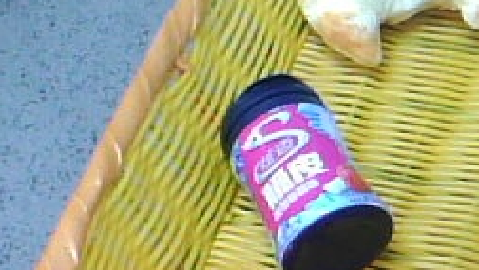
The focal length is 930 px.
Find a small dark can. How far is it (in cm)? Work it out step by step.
Pixel: (325, 221)
Edge pixels: (255, 202), (349, 156)
Size in the image = √((349 − 255)² + (202 − 156)²) = 105 px
Physical size ≈ 4.1 cm
Depth = focal length × physical size / size in the image = 930 × 4.1 / 105 = 36.3 cm
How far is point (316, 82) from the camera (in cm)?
45.8
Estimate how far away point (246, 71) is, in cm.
43.8
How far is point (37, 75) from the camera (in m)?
0.48
